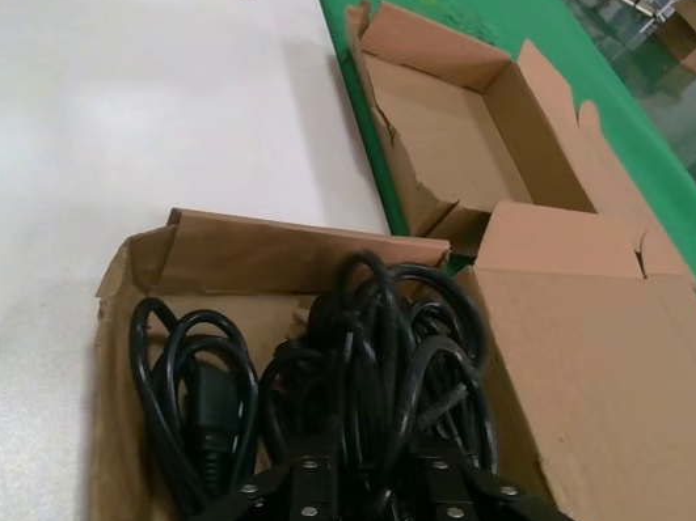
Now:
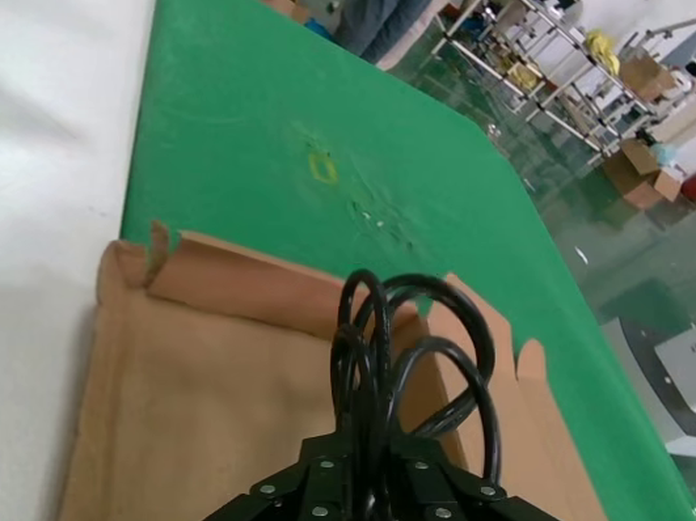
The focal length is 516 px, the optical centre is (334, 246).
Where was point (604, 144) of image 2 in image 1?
[658, 9]
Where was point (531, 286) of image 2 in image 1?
[585, 78]
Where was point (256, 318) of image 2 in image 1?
[414, 67]
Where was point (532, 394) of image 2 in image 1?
[591, 136]
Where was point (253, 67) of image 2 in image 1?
out of view
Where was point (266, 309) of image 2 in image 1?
[421, 58]
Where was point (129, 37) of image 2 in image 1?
out of view
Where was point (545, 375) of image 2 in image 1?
[600, 129]
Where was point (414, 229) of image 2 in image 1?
[494, 36]
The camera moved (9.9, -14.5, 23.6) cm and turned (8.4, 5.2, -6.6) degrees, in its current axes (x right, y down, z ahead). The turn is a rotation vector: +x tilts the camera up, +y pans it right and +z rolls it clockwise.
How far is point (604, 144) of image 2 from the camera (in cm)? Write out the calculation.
In image 1: (658, 9)
Lens distortion: small
Corrected for the turn = (658, 9) rotated by (-8.4, -5.2, 6.6) degrees = (601, 136)
Disparity in y = 136 - 144 = -8 px, too small to triangulate
Depth ~ 502.4 cm
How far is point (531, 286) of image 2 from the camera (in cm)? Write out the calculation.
In image 1: (585, 78)
Lens distortion: small
Corrected for the turn = (585, 78) rotated by (-8.4, -5.2, 6.6) degrees = (535, 188)
Disparity in y = 188 - 286 = -98 px
Pixels from centre = 188 - 246 = -58 px
Depth = (focal length * move down - pixels from centre * move ahead) / disparity = (516 * (-14.5) - (-58) * 23.6) / (-98) = (-7482 - (-1368.8)) / (-98) = -6113.2 / (-98) = 62.4 cm
